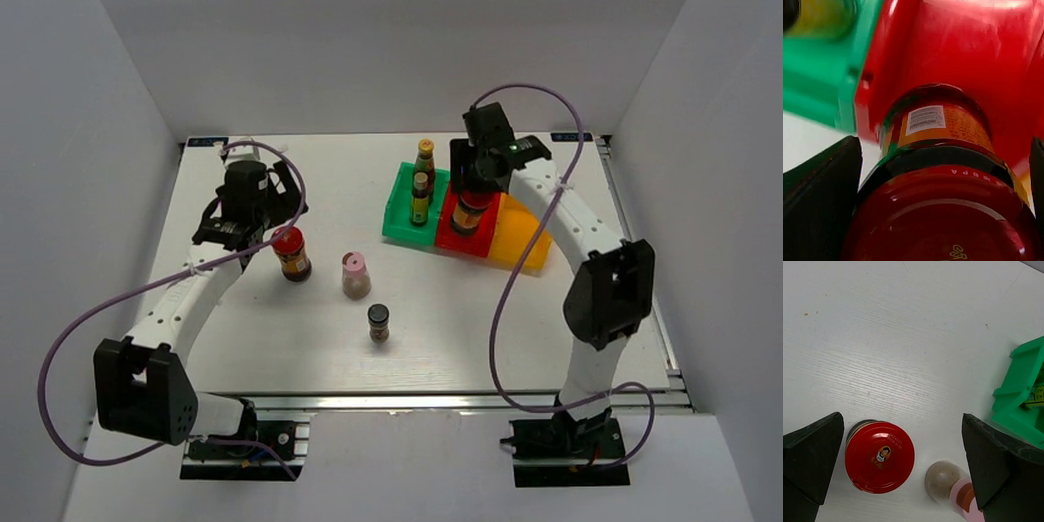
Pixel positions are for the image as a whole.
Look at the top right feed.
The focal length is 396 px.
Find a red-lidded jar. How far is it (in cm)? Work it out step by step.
Location: (940, 257)
Endpoints: (855, 214), (1032, 214)
Apparent size = 1032 - 855 = 177 px
Real size ~ 5.3 cm
Distance = focal length * real size / apparent size = 396 * 5.3 / 177 = 11.9 cm
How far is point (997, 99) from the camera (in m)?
0.317
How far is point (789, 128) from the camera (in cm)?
32.5
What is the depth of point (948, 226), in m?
0.113
